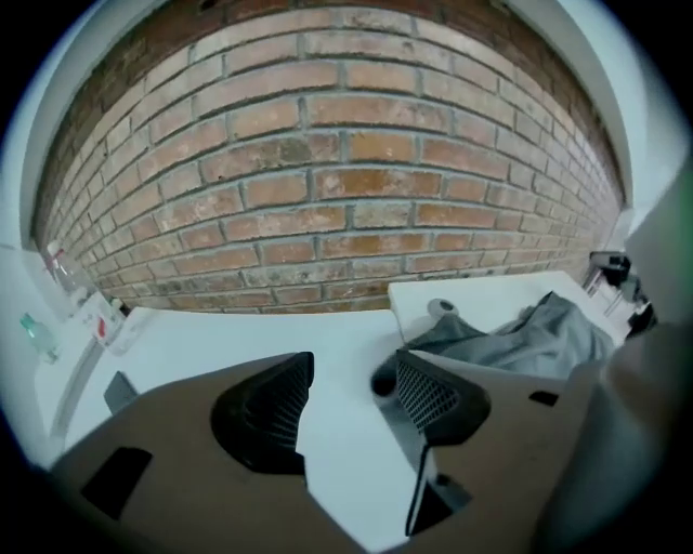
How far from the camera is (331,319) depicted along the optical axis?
30.2cm

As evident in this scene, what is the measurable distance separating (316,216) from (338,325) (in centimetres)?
20.1

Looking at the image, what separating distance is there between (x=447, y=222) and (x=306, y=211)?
0.29 metres

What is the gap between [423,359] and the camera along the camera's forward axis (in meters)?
0.07

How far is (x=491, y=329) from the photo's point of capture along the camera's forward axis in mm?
248

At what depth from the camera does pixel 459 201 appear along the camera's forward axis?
28.5 centimetres

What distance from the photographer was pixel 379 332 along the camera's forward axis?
277mm

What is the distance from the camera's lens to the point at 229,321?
0.29 metres

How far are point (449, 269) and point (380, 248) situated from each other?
0.22m

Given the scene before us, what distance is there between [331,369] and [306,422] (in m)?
0.08

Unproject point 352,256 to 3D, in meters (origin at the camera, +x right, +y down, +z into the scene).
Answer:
(0.005, -0.038, 0.339)

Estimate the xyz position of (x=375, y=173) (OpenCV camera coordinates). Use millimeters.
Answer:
(42, -170, 245)

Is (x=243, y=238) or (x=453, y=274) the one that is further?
(x=453, y=274)

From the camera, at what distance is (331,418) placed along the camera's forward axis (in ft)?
0.56

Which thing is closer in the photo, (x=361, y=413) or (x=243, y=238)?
(x=361, y=413)

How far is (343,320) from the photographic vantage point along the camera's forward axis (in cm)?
30.0

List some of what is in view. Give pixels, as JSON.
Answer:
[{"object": "cloth", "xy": [532, 334]}]

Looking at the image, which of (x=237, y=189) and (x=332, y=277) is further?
(x=332, y=277)
